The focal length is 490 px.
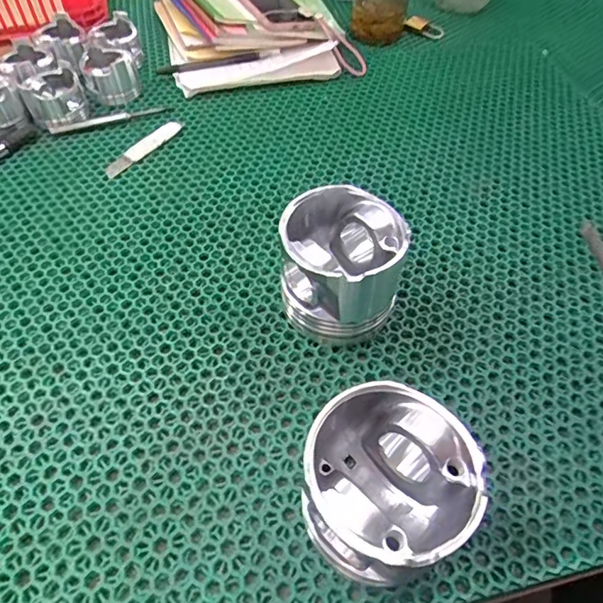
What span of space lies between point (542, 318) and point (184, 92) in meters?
0.482

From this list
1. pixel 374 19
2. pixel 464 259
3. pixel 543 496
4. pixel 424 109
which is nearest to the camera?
pixel 543 496

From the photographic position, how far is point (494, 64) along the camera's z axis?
641 mm

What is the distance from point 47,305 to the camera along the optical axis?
42.1 cm

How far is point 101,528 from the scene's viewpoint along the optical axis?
31.7 centimetres

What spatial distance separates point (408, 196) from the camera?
20.06 inches

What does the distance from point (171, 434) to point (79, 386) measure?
0.085m

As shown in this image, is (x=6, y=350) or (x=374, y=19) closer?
(x=6, y=350)

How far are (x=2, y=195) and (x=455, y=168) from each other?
480mm

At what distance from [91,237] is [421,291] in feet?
1.036

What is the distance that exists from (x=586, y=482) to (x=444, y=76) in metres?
0.526

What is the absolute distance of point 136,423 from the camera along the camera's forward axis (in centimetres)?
35.9

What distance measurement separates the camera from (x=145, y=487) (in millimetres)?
333

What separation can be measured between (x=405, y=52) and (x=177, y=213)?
0.412 metres

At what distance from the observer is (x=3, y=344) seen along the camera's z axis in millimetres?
398

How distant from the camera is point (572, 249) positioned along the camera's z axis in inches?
18.40

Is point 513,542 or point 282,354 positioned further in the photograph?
point 282,354

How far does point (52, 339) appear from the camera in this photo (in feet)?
1.314

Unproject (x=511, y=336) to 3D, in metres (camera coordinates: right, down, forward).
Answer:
(0.174, 0.029, 0.406)

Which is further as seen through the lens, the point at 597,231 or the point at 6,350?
the point at 597,231

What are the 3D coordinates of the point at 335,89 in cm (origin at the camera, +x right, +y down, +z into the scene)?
(4.3, -27.0, 62.4)

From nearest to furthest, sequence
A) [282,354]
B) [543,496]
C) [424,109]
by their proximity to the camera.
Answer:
1. [543,496]
2. [282,354]
3. [424,109]

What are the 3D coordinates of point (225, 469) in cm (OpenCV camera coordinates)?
(-5.3, 11.7, 34.1)
